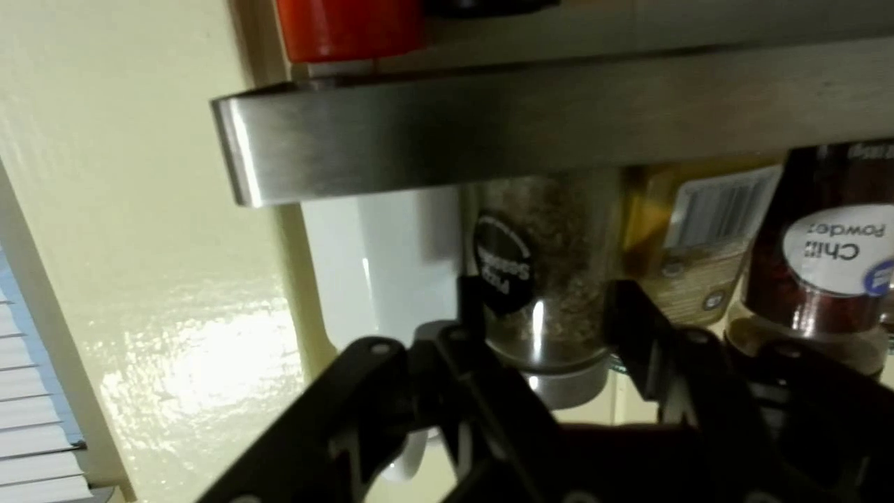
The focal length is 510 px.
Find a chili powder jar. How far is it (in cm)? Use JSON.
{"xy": [824, 251], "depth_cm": 15.9}
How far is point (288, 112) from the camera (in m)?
0.110
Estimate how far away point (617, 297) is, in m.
0.154
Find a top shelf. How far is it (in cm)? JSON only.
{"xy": [559, 123], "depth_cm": 11.8}
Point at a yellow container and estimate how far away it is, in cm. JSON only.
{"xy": [698, 237], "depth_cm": 15.7}
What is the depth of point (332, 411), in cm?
9.6
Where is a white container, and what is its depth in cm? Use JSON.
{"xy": [392, 265], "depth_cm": 15.4}
